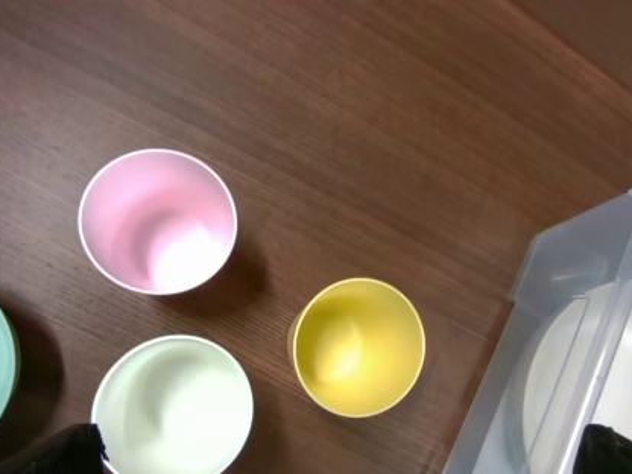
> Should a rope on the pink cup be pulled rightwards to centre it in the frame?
yes
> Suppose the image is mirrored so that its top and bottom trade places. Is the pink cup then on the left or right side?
left
